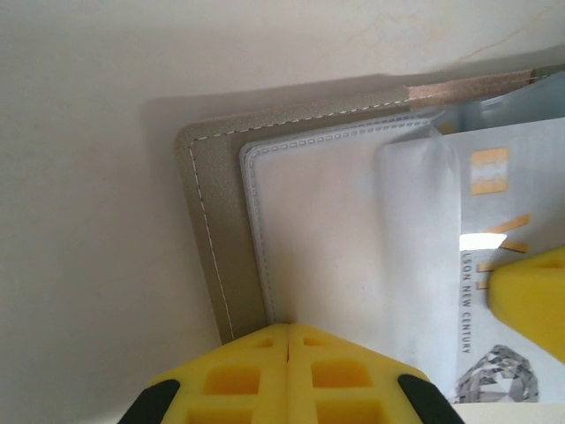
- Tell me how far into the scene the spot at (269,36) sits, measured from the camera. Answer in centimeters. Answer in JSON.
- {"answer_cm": 7.7}
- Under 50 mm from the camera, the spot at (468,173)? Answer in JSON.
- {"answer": false}
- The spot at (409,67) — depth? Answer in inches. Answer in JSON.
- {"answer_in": 3.5}
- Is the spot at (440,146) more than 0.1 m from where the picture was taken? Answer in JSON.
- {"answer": false}
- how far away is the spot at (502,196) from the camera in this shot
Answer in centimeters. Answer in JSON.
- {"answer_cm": 8.5}
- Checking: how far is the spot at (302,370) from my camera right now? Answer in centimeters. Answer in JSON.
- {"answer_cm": 6.6}
